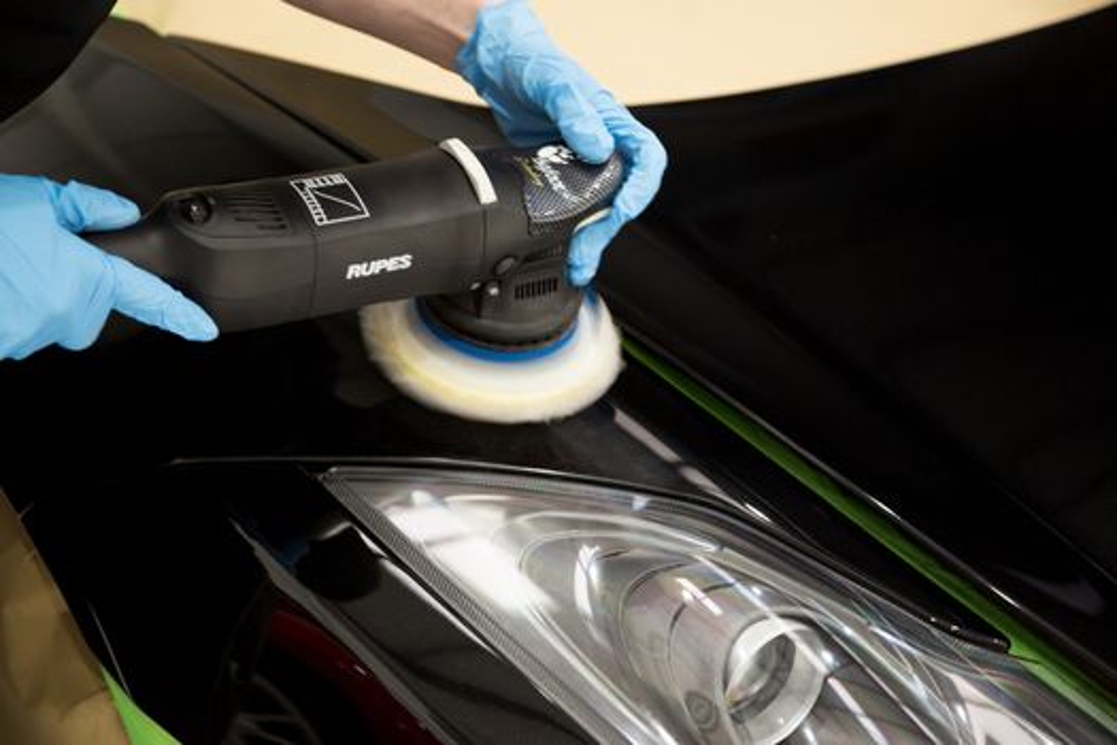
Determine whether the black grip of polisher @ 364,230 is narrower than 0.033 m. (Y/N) N
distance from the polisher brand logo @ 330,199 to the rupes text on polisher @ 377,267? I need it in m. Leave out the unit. 0.05
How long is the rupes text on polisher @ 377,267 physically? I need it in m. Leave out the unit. 0.04
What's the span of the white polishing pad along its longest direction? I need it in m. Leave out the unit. 0.16
